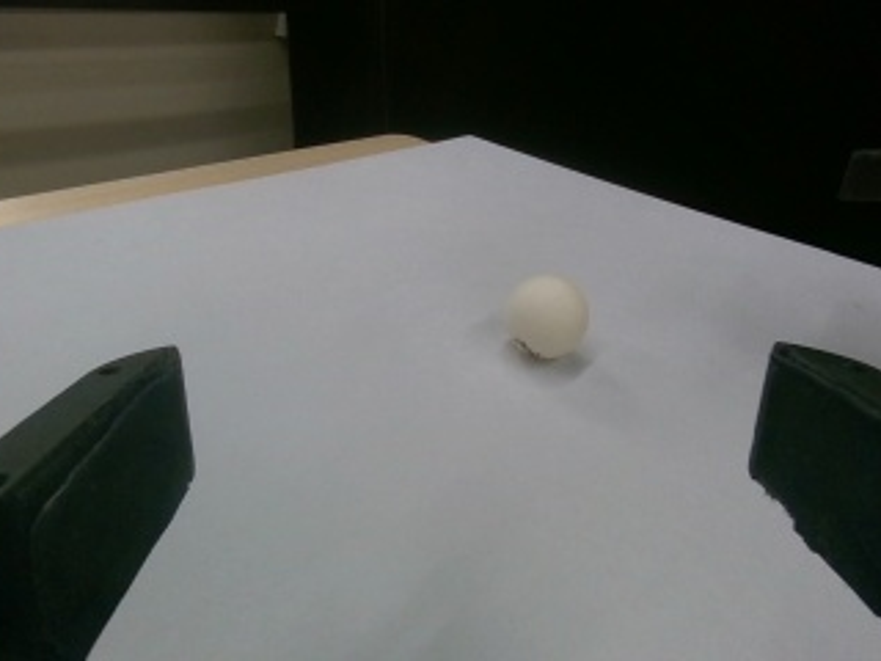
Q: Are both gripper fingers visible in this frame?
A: Yes, one on each side.
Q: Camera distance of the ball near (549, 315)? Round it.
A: Roughly 0.27 metres from the viewpoint.
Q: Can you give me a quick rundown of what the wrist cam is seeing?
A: A small off-white ball is sitting on a flat, pale grey-white surface, with a dark gripper finger on each side of the frame. Behind it there's a strip of light wood-coloured edge, a beige panel at upper left, and a mostly black background.
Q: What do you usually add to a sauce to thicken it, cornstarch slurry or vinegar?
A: Cornstarch slurry.
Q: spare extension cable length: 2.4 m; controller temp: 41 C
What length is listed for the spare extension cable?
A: The spare extension cable is listed as 2.4 m long.
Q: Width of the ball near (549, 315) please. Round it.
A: About 0.04 metres.
